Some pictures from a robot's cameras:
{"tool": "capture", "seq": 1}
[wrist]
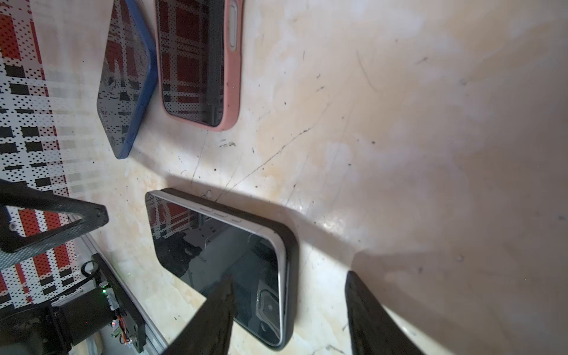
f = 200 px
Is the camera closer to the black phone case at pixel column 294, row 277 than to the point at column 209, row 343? no
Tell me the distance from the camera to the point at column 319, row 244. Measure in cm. 10.7 centimetres
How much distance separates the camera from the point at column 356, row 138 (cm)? 8.6 centimetres
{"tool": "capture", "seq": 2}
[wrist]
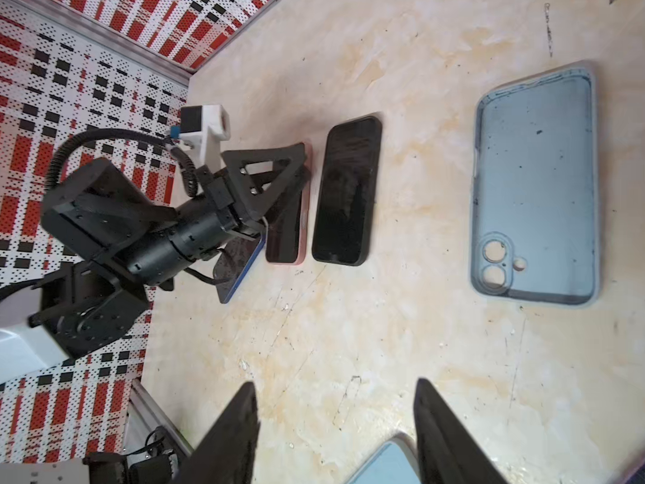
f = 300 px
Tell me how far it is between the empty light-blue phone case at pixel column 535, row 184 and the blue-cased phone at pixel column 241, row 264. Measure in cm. 37.6 centimetres
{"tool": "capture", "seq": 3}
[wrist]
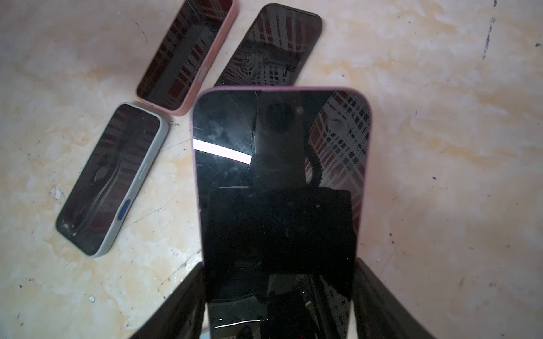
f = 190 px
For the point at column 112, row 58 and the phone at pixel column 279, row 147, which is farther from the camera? the point at column 112, row 58
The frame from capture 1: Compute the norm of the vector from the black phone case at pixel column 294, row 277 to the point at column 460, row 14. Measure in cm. 12.4 centimetres
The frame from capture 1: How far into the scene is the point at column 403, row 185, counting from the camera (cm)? 8.0 centimetres
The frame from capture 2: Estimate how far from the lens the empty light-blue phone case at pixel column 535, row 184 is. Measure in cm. 20.9 centimetres
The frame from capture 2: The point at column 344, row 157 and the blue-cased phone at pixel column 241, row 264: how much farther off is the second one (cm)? 12.8 centimetres
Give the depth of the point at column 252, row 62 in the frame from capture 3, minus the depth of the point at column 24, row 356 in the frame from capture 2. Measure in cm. -7.2 centimetres
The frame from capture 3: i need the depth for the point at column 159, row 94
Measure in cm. 21.6 centimetres
